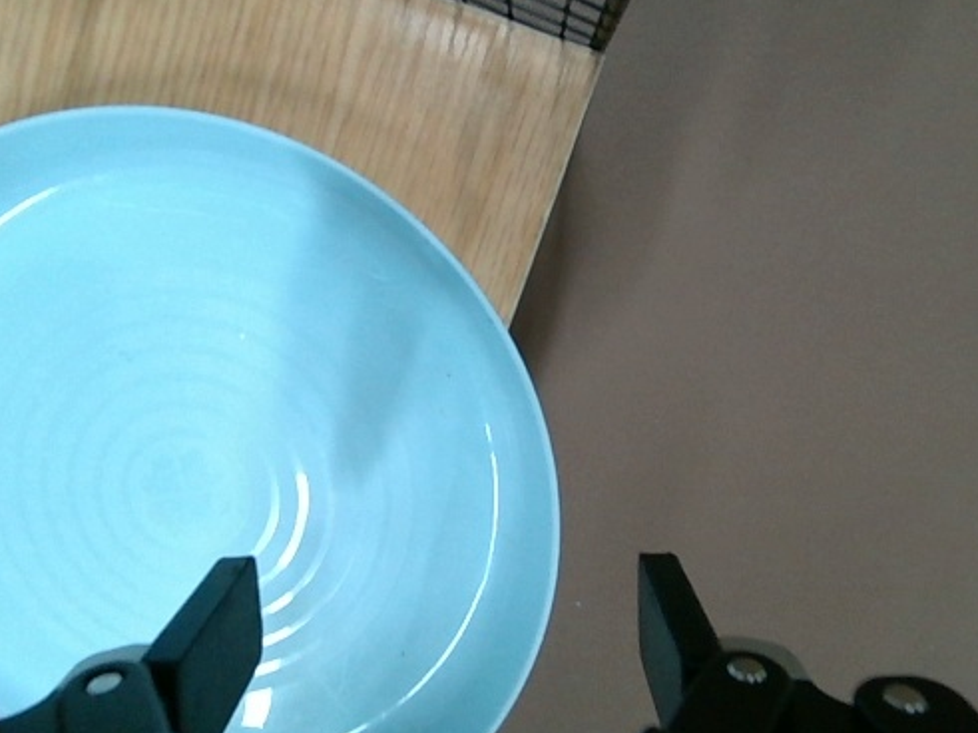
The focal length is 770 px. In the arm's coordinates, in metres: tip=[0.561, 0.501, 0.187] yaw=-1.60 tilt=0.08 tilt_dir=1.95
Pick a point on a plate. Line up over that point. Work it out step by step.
Plate: at (160, 345)
Where the gripper would land: (455, 548)
Error right in the picture ≈ -0.067 m
Error up in the picture ≈ 0.047 m
Picture right, in the arm's axes = (cos(yaw), sin(yaw)) = (cos(-1.60), sin(-1.60)) = (-0.029, -1.000)
Picture up, in the arm's axes = (-sin(yaw), cos(yaw)) = (1.000, -0.029)
Move = error right × picture right + error up × picture up = -0.067 × (-0.029, -1.000) + 0.047 × (1.000, -0.029) = (0.049, 0.066) m
Target = tip + move = (0.561, 0.501) + (0.049, 0.066) = (0.610, 0.567) m
Distance to move = √(0.049² + 0.066²) = 0.082 m
Lined up before the move (within 0.02 m)? 0.082 ≥ 0.02, so no
